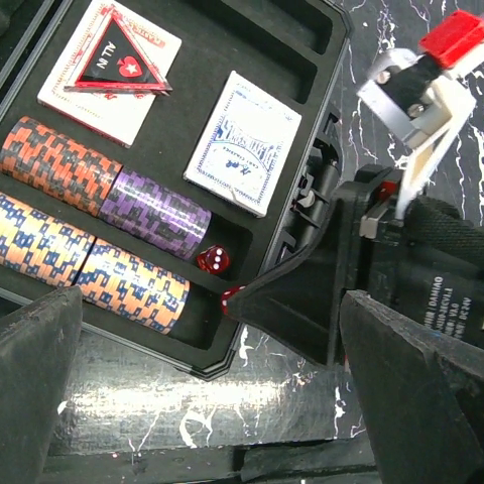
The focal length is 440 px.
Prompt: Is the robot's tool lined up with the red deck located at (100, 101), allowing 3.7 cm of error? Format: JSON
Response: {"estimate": false}

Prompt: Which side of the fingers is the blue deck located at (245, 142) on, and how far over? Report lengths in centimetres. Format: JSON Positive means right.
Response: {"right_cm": 2.4}

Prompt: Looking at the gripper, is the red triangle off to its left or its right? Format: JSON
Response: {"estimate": "left"}

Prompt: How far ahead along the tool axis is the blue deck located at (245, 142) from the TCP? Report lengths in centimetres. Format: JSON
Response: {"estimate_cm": 18.1}

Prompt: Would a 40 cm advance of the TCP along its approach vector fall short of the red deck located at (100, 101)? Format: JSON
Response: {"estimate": false}

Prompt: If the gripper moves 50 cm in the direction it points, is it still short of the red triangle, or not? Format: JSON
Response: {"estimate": false}

